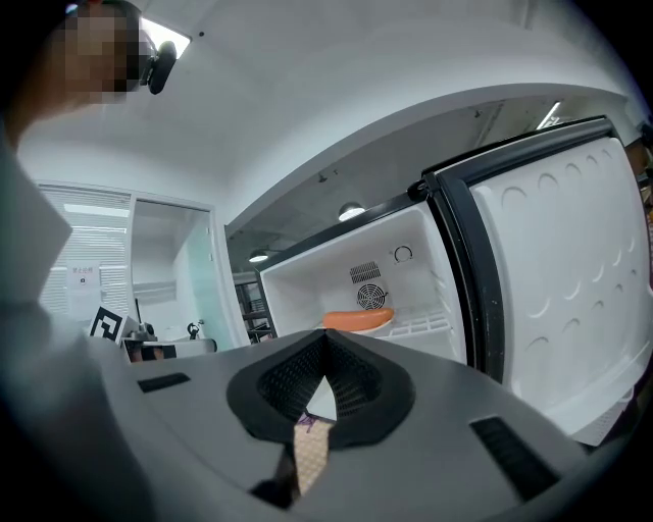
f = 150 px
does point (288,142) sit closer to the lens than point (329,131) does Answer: No.
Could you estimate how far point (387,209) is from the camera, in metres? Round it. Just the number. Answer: 0.2
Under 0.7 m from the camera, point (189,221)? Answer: No.
